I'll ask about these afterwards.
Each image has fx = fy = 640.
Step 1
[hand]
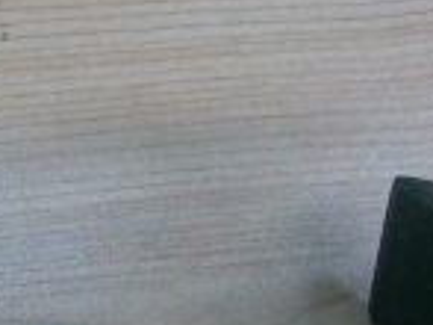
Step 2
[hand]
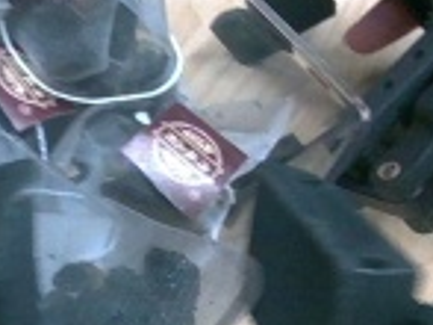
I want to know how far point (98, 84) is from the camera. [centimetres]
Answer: 13.1 cm.
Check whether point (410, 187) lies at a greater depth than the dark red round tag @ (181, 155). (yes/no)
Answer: Yes.
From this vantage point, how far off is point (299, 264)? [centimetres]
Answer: 9.0 cm.
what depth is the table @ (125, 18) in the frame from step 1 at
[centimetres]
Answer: 13.4 cm.
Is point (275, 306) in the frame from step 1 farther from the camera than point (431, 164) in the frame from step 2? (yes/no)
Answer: No.
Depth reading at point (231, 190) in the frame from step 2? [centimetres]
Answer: 13.8 cm.
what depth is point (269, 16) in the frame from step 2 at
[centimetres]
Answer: 25.2 cm.
